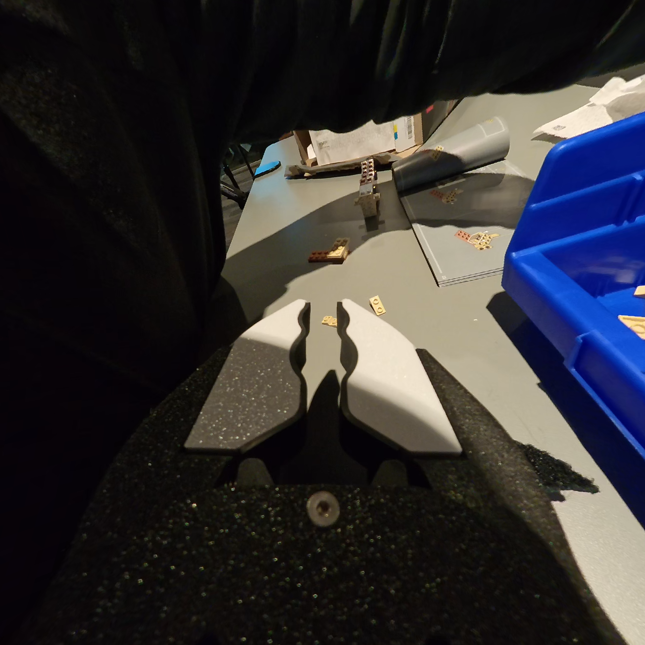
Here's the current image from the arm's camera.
(1) Not the pixel distance, the real one: how far is point 36,518 from the part-built model seen at 368,199 (m)? Just the number.
Solution: 0.359
(2) Is the part-built model seen at 368,199 located more distant from the camera compared to point 67,282? Answer yes or no.
Solution: yes
(3) Please tell me whether point 496,434 or point 71,293 is farther from the camera.
Solution: point 71,293
(4) How far are point 195,312 and point 78,620 from each other (m)? Just the number.
Solution: 0.228
(5) Depth reading at point 195,312 (m)? Just the number.
Solution: 0.244
(6) So how far away from us is point 78,620 in this picture (m)? Just the number.
Solution: 0.038
